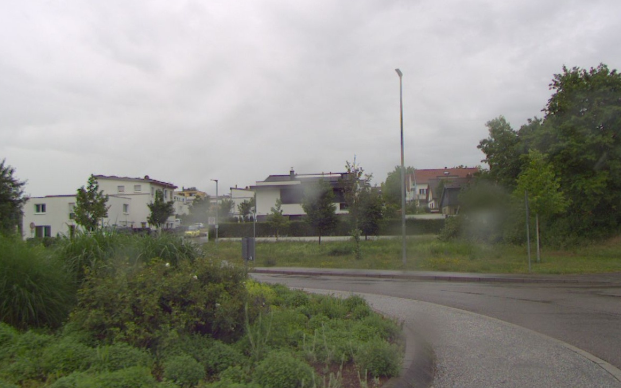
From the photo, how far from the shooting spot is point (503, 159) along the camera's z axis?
47.3m

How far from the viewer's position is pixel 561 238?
32.1 m

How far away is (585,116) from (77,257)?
31.9 m

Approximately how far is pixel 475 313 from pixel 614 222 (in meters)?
26.9

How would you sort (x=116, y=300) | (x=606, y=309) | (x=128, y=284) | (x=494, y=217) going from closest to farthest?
(x=116, y=300), (x=128, y=284), (x=606, y=309), (x=494, y=217)

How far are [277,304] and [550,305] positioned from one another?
5765 millimetres

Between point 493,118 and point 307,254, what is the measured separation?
27.1 m

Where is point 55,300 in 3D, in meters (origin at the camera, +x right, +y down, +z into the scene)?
(-3.12, 1.25, 6.19)

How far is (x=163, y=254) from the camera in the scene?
6.33 meters

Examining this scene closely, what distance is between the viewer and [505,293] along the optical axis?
1320 centimetres

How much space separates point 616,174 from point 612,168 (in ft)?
1.82

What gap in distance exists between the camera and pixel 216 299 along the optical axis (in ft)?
18.3

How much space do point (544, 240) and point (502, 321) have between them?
26.9 m

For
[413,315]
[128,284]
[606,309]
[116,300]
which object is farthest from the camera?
[606,309]

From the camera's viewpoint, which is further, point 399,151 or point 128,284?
point 399,151

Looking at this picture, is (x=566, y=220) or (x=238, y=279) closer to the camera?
(x=238, y=279)

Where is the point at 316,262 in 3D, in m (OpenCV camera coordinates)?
(0.22, 3.11, 24.75)

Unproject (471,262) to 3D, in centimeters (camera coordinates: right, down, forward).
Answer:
(638, 267, 2151)

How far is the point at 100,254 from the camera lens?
663cm

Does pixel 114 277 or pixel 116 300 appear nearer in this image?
pixel 116 300

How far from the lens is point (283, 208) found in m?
64.5

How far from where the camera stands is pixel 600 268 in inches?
875

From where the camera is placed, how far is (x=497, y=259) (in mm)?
24452
